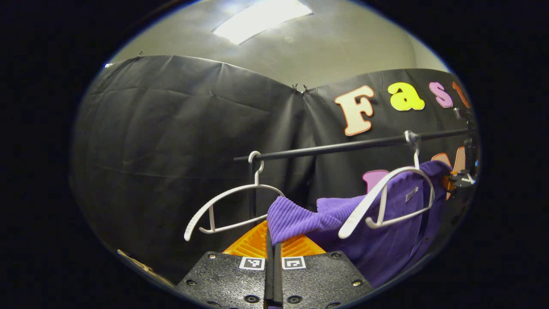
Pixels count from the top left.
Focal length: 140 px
> How far does the camera sit from the black rail @ (342, 147) (cm)? Answer in JSON.
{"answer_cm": 22.9}
> Estimate depth: the surface at (309, 128). Use cm. Answer in JSON.
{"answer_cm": 89.4}
> What depth does the camera see the surface at (173, 193) at (cm)? Answer in JSON.
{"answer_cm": 34.5}
> Give me the direct distance from the black rail @ (342, 147) to the surface at (173, 193). Use cm. Answer in JSON.
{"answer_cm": 49.5}
> Length of the straight line joining the surface at (233, 90) and the surface at (217, 150) (cm)? Answer in JSON.
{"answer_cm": 35.5}
